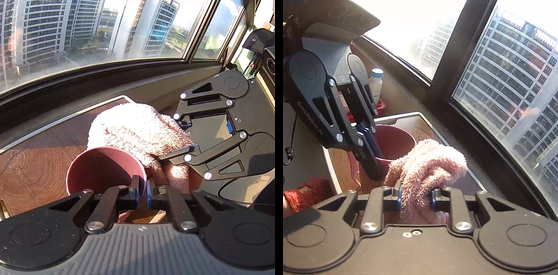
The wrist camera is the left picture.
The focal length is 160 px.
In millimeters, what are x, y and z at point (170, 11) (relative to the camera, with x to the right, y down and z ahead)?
(139, -545, 515)

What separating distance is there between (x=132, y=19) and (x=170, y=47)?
34.0 centimetres

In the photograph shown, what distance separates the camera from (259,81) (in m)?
0.137

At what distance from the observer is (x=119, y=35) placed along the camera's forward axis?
1.448 ft

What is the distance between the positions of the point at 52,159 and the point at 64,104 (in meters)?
0.176

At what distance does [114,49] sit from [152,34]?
0.202m

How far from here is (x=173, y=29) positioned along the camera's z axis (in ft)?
2.034

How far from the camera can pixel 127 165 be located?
0.164 meters

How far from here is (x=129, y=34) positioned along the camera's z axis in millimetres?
473

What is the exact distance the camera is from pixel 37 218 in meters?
0.054

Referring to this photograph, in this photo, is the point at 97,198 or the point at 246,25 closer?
the point at 97,198

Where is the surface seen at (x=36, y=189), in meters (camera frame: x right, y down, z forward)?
(-0.155, 0.078, 0.197)

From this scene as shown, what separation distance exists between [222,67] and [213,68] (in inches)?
26.35

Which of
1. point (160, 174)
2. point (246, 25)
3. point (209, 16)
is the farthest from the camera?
point (246, 25)

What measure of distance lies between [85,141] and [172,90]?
0.666m

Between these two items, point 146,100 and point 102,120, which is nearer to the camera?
point 102,120

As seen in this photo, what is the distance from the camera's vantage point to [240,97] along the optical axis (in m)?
0.143

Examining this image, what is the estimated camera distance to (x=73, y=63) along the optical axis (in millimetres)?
386

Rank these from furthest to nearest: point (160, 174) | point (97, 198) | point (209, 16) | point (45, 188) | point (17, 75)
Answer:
point (209, 16) > point (17, 75) > point (45, 188) > point (160, 174) > point (97, 198)

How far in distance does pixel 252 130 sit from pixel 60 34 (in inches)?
16.47

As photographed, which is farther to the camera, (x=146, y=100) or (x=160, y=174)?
(x=146, y=100)

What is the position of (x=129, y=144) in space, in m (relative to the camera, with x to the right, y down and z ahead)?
(-0.009, 0.008, 0.162)

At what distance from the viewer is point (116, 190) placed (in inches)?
4.08
